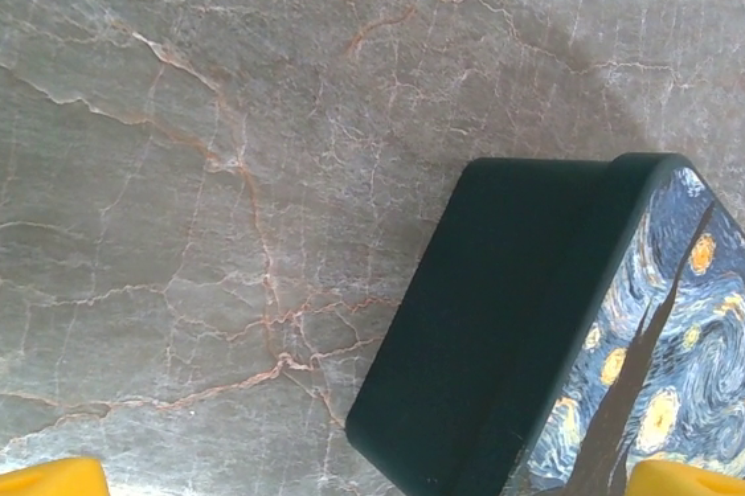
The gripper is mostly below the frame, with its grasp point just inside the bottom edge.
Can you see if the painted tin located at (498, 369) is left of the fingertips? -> Nope
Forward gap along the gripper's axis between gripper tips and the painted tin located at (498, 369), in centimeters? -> Looks like 5.7 cm.
